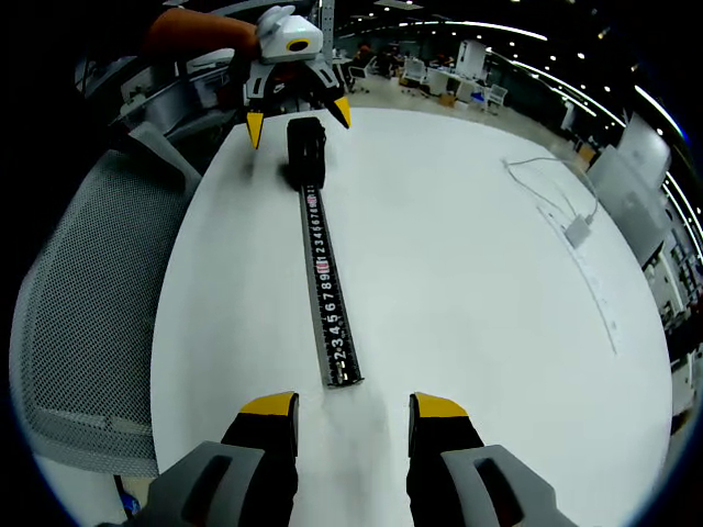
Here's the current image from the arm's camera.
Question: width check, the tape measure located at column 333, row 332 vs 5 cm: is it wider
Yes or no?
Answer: No

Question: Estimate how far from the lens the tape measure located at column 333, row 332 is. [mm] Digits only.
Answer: 170

